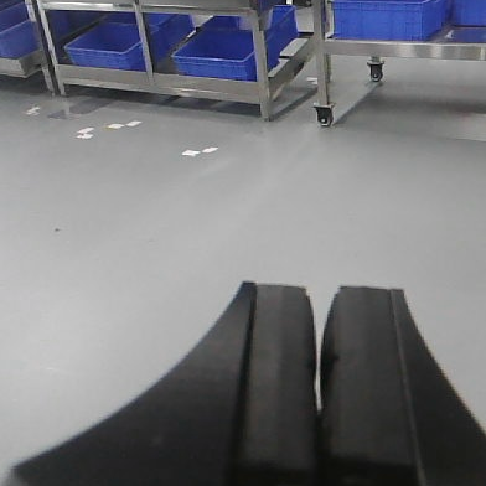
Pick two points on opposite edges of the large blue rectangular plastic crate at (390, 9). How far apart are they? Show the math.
Real size ≈ 48.6 cm
Edge pixels: (332, 8), (446, 11)
Size in the image = √((446 - 332)² + (11 - 8)²) = 114 px
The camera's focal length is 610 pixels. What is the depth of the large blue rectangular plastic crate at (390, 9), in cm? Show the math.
Distance = focal length × real size / size in the image = 610 × 48.6 / 114 = 260.1 cm
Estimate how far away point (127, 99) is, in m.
3.130
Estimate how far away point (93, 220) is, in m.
2.026
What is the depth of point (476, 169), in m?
2.196
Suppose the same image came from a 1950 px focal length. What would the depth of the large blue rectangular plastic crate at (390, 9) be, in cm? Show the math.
Distance = focal length × real size / size in the image = 1950 × 48.6 / 114 = 831.3 cm
